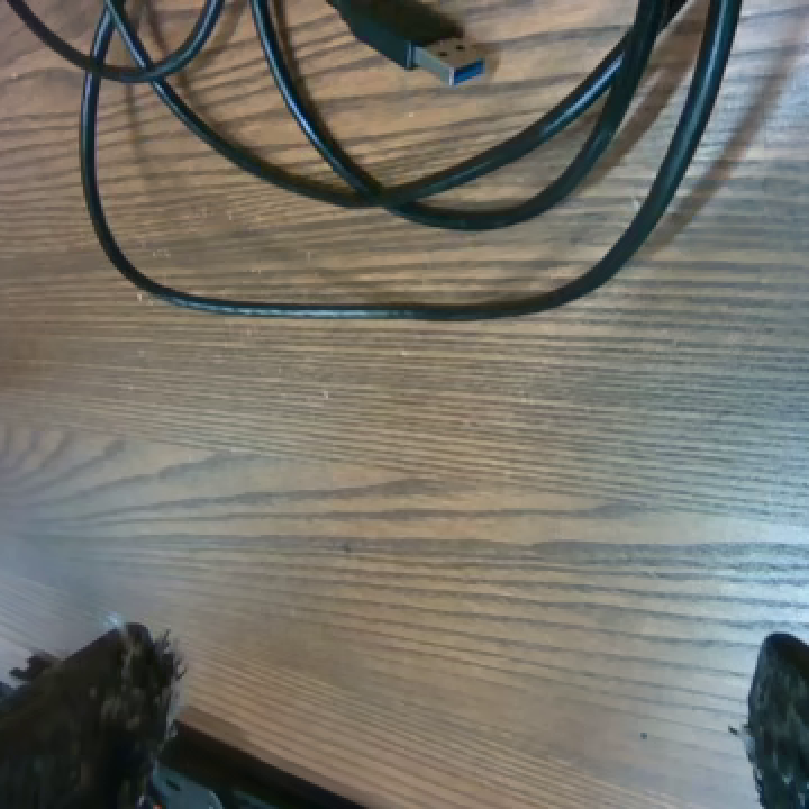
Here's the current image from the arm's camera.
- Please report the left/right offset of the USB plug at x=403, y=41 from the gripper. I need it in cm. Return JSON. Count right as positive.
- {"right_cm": -1.7}
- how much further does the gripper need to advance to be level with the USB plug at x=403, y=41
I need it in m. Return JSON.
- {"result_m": 0.129}
